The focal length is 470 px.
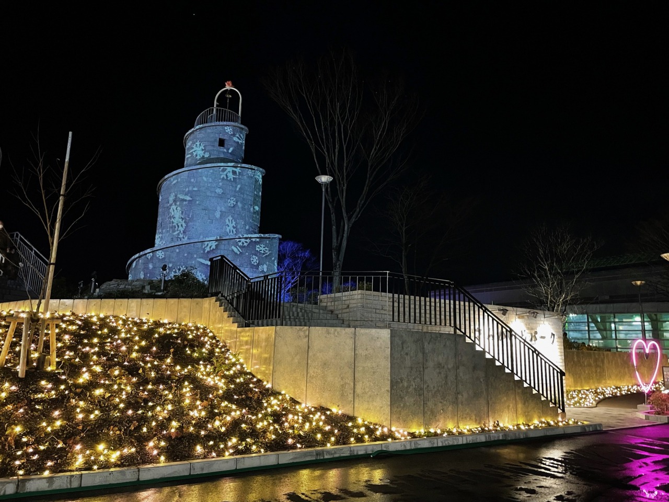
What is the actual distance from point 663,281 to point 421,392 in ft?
104

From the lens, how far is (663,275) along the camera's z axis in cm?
3147

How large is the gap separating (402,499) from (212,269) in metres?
9.81

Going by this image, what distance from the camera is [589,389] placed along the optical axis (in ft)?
65.2

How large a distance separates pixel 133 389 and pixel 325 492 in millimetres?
3985

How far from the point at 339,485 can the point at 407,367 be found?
337cm

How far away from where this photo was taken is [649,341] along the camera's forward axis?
2080 cm

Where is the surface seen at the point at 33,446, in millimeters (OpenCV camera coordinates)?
(-3748, 2428, 5852)

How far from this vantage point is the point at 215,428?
7.32 metres

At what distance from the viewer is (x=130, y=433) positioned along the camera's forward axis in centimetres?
662

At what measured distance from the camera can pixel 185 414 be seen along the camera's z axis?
24.3ft

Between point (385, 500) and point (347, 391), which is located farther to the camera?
point (347, 391)

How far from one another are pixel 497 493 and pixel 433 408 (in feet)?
11.6

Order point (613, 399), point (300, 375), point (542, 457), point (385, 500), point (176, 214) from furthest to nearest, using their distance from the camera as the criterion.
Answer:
point (176, 214)
point (613, 399)
point (300, 375)
point (542, 457)
point (385, 500)

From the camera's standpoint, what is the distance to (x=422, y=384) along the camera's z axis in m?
8.99

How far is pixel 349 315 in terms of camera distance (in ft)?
40.7

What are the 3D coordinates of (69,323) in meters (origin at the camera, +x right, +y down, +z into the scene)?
(-5.85, 1.60, 10.39)

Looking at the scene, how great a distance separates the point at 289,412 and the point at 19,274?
13.1m

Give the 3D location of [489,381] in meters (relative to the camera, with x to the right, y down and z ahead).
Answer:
(3.30, 2.78, 10.02)

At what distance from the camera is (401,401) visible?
339 inches

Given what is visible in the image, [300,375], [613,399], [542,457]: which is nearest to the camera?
[542,457]

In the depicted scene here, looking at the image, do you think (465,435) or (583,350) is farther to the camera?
(583,350)

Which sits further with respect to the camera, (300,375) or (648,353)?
(648,353)
